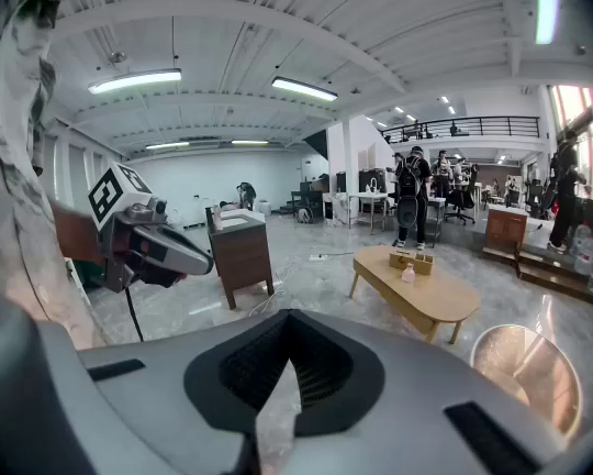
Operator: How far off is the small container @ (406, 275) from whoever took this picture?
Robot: Approximately 95.7 cm
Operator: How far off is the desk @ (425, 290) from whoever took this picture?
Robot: Approximately 83.3 cm
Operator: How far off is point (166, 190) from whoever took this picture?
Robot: Approximately 468.4 cm
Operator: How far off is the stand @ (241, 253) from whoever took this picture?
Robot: Approximately 141.0 cm
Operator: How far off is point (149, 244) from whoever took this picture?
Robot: Approximately 15.7 cm
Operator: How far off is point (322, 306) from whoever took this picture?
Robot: Approximately 149.4 cm
